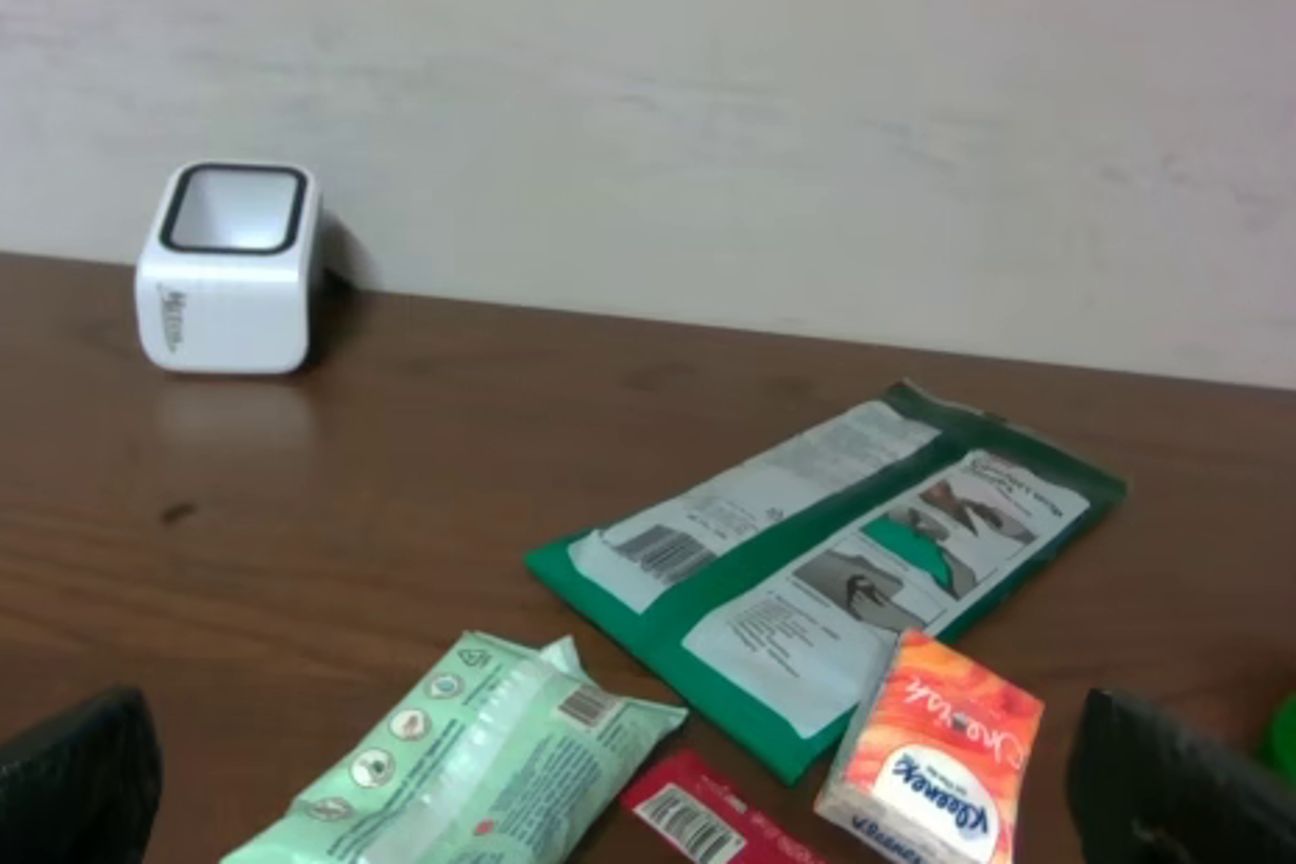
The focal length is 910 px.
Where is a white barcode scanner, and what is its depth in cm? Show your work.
Pixel: (229, 260)
Edge pixels: (137, 267), (316, 267)
Span in pixels = 316 - 137 = 179 px
Actual span ≈ 9.1 cm
Distance = focal length · actual span / span in pixels = 910 · 9.1 / 179 = 46.3 cm
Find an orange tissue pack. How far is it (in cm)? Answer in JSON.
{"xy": [929, 765], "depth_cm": 26.8}
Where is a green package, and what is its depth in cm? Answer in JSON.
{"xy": [873, 530], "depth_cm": 39.8}
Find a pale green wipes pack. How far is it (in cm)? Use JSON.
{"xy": [408, 857], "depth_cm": 24.1}
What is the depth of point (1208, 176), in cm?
55.4
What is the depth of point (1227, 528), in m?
0.460
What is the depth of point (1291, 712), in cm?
22.9
